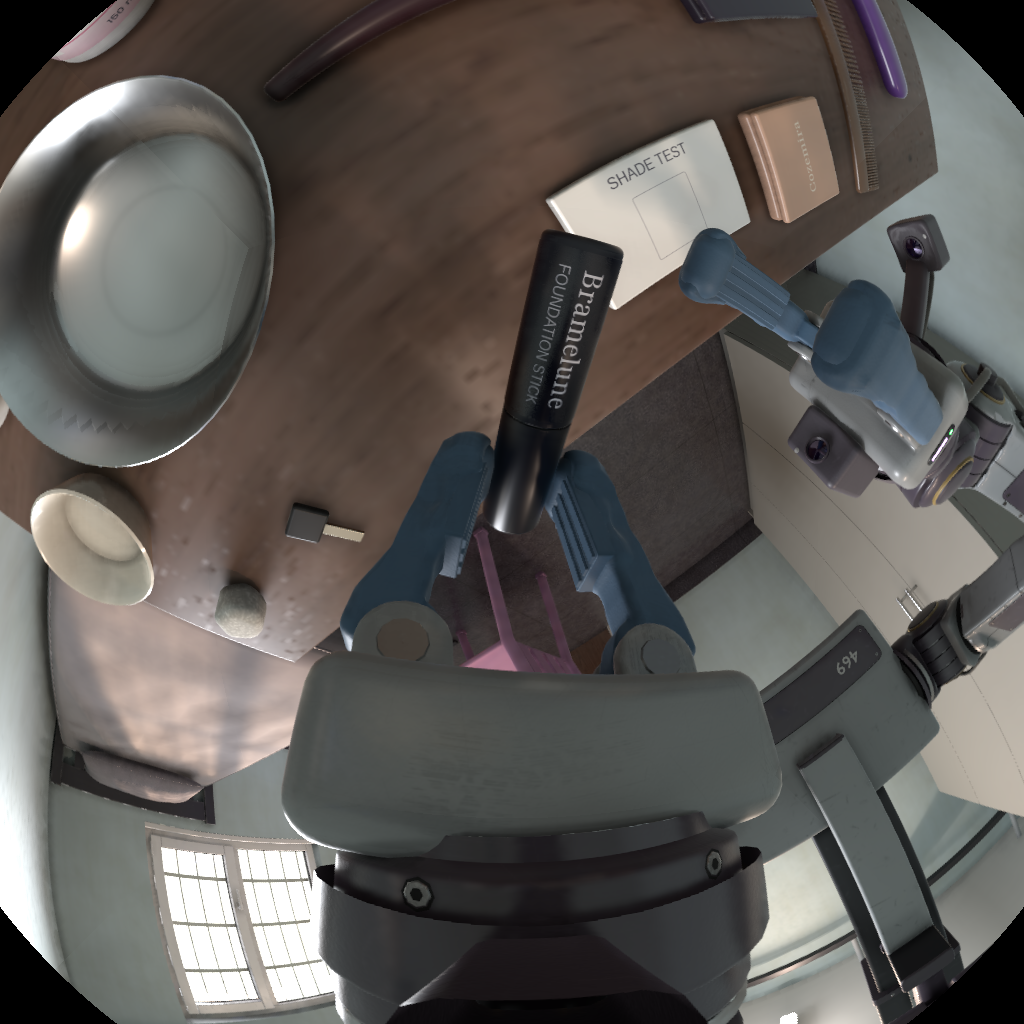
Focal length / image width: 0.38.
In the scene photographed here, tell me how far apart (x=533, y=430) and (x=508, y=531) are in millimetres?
37

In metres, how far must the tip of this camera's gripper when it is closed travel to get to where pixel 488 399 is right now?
0.066

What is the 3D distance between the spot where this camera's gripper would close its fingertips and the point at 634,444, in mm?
1312

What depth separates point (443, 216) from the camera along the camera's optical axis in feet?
0.372

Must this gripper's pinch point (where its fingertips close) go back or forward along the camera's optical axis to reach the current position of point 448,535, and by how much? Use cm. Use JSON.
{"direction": "back", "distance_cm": 3.6}

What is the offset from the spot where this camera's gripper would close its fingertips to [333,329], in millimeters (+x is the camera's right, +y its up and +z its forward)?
(-72, 58, 7)

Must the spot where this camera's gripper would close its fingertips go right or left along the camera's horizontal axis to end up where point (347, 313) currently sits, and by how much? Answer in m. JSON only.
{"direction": "left", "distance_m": 0.066}

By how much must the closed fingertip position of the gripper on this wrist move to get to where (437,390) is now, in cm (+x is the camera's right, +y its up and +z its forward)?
(-3.5, 4.0, 4.1)

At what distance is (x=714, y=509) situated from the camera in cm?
184.1

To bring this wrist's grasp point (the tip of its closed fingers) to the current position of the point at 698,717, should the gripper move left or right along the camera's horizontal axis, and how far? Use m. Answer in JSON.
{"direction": "right", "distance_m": 0.025}

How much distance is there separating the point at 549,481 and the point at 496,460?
1.7 cm

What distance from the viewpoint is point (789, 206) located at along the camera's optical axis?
0.122 metres

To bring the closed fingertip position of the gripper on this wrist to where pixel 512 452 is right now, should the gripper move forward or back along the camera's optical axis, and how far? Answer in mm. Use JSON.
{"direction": "back", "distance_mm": 19}

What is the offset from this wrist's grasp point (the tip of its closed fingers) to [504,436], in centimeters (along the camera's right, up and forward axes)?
(-0.5, 0.7, -1.9)

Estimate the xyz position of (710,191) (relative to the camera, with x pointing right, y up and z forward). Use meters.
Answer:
(0.092, 0.149, 0.121)

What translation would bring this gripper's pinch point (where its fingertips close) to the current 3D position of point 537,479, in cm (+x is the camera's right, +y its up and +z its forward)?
(0.5, -0.4, -1.4)

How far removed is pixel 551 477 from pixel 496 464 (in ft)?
0.054

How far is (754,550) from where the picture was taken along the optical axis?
2.000 m

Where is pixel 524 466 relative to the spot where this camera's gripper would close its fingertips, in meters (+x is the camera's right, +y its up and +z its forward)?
(0.001, -0.001, -0.017)

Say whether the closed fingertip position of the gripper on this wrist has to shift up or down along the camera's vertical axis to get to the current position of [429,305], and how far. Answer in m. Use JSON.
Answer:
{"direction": "up", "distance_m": 0.068}
